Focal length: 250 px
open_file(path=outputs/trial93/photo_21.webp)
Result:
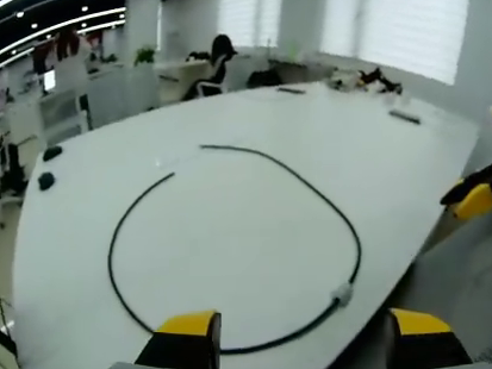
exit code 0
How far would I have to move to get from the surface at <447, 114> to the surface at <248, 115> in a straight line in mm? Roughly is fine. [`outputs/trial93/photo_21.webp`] approximately 1353 mm
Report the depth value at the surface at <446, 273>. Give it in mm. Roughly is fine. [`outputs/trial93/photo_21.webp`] approximately 234 mm
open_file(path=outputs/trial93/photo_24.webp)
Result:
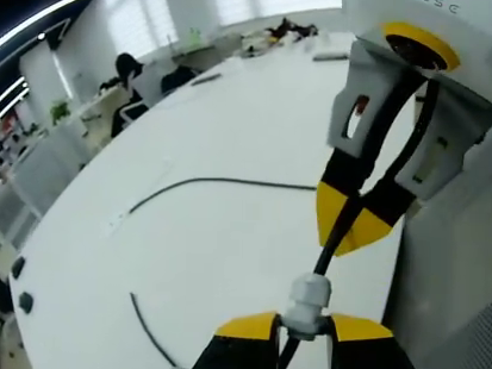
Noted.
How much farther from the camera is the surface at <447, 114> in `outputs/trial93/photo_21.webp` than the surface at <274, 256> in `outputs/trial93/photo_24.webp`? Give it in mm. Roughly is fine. 883 mm
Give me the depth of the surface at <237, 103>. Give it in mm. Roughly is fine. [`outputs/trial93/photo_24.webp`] approximately 850 mm
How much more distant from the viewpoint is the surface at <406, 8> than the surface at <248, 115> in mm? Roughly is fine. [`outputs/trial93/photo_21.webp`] approximately 584 mm
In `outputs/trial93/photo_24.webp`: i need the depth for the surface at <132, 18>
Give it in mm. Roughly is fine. approximately 2636 mm
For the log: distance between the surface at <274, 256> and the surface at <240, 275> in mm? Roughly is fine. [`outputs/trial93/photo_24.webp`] approximately 59 mm
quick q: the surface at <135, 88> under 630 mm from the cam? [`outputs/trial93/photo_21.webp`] nope
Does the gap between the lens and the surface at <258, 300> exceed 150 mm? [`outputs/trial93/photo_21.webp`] yep
